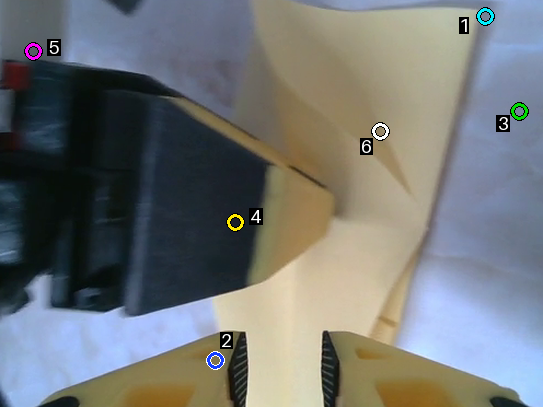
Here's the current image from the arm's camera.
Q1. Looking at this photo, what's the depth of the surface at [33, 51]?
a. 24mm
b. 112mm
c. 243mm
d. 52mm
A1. b

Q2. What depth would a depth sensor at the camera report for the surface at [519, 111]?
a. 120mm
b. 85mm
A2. a

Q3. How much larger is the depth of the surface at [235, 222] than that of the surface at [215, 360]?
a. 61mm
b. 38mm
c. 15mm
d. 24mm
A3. b

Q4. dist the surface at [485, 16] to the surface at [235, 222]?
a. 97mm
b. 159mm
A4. a

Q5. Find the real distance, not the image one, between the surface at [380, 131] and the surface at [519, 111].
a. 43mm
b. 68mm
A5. a

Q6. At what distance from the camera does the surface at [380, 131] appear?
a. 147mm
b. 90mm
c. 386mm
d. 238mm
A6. a

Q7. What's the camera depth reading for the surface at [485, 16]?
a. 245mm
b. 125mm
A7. b

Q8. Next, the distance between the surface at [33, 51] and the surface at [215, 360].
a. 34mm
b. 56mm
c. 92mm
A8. c

